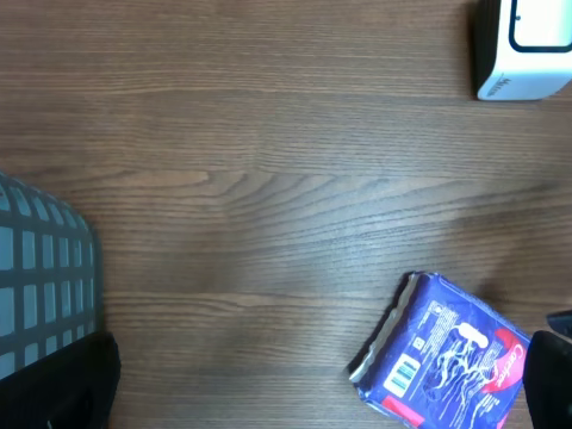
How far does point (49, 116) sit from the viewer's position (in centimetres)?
41.9

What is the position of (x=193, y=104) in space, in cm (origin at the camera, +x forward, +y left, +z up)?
(41.8, 9.7, 11.7)

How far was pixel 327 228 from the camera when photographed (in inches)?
15.74

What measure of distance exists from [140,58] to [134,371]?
322 millimetres

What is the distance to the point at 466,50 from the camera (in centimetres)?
42.0

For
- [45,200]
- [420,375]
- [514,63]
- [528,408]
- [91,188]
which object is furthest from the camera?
[91,188]

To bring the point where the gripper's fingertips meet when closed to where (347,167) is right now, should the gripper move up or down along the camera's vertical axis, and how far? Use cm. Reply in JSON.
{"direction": "up", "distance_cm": 8.4}

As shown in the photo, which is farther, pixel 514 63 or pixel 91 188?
pixel 91 188

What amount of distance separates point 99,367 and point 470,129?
0.422m

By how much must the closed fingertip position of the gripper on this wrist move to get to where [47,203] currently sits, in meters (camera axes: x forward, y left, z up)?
(0.208, 0.185, 0.043)

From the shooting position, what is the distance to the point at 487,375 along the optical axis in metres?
0.323

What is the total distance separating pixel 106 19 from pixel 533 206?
50.4 cm

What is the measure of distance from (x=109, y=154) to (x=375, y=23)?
32.1 centimetres

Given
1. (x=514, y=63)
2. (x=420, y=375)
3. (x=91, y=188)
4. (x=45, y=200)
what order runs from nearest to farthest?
1. (x=45, y=200)
2. (x=420, y=375)
3. (x=514, y=63)
4. (x=91, y=188)

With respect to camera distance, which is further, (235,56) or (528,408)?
(235,56)

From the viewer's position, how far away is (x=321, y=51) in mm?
423

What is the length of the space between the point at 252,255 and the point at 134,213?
12.7cm

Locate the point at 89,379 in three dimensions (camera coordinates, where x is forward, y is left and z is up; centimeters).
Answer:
(8.7, 4.3, -3.6)

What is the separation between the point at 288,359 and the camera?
0.386 metres

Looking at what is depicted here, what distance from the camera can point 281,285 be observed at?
394 mm

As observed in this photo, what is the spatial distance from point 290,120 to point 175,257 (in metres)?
0.185

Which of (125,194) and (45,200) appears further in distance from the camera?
(125,194)

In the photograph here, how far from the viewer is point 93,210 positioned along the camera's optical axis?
40.7 centimetres

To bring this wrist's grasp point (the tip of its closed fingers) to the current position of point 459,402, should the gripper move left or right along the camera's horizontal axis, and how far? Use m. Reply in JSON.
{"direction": "right", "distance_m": 0.143}

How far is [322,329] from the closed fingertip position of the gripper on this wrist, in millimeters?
306

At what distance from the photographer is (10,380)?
0.072 m

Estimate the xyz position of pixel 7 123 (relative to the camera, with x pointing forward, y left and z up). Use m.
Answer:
(0.419, 0.286, 0.094)
